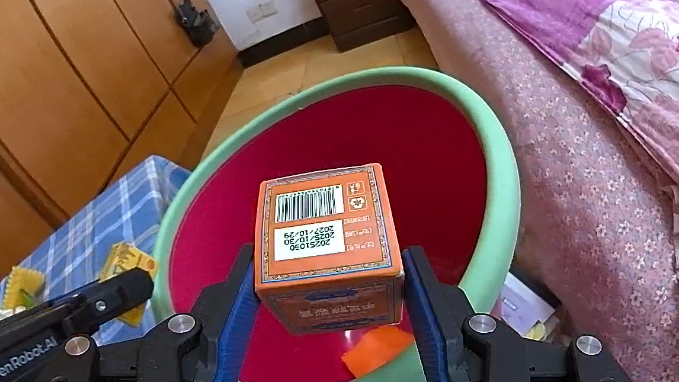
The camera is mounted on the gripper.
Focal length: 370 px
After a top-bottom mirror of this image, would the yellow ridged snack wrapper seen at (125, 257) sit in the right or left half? left
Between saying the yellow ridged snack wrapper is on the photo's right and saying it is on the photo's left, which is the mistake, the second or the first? the first
